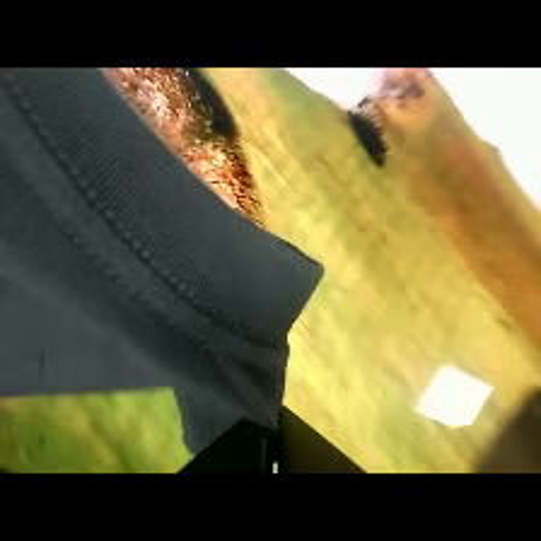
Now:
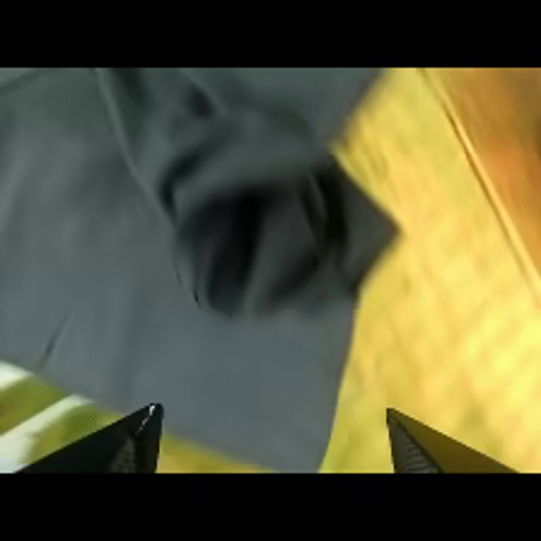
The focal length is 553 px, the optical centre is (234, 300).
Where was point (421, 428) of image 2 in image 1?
on the gripper
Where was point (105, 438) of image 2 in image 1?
on the gripper
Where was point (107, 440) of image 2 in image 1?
on the gripper
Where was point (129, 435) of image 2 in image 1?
on the gripper
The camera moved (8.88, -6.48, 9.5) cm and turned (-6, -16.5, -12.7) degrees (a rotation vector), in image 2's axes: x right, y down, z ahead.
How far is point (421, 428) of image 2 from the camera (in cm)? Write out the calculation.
In image 1: it moves with the camera, so can't triangulate
Estimated depth ~ 16.9 cm
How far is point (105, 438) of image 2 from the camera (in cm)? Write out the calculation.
In image 1: it moves with the camera, so can't triangulate
Estimated depth ~ 15.8 cm
